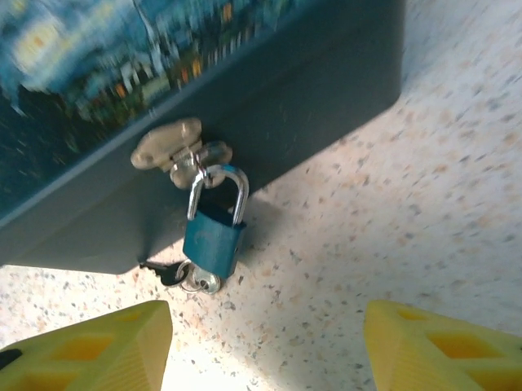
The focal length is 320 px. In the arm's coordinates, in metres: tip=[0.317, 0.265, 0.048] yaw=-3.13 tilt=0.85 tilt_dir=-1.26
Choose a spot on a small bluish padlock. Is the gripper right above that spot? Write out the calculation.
Small bluish padlock: at (214, 231)
Spot straight below the gripper: (298, 315)
Offset right in the picture ≈ -0.024 m
Offset up in the picture ≈ 0.030 m
Picture right, in the arm's axes = (cos(yaw), sin(yaw)) = (cos(-3.13), sin(-3.13)) = (-1.000, -0.012)
Picture up, in the arm's axes = (-sin(yaw), cos(yaw)) = (0.012, -1.000)
Move = offset right × picture right + offset up × picture up = -0.024 × (-1.000, -0.012) + 0.030 × (0.012, -1.000) = (0.024, -0.030) m
Goal = tip + move = (0.317, 0.265) + (0.024, -0.030) = (0.341, 0.235) m
Distance to move = √(0.024² + (-0.030)²) = 0.038 m
Lined up (within 0.02 m)? 0.038 ≥ 0.02, so no
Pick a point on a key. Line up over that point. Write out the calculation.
Key: at (171, 276)
Spot straight below the gripper: (298, 315)
Offset right in the picture ≈ -0.059 m
Offset up in the picture ≈ 0.018 m
Picture right, in the arm's axes = (cos(yaw), sin(yaw)) = (cos(-3.13), sin(-3.13)) = (-1.000, -0.012)
Picture up, in the arm's axes = (-sin(yaw), cos(yaw)) = (0.012, -1.000)
Move = offset right × picture right + offset up × picture up = -0.059 × (-1.000, -0.012) + 0.018 × (0.012, -1.000) = (0.059, -0.017) m
Goal = tip + move = (0.317, 0.265) + (0.059, -0.017) = (0.376, 0.248) m
Distance to move = √(0.059² + (-0.017)²) = 0.061 m
Lined up to begin with (within 0.02 m)? 0.061 ≥ 0.02, so no
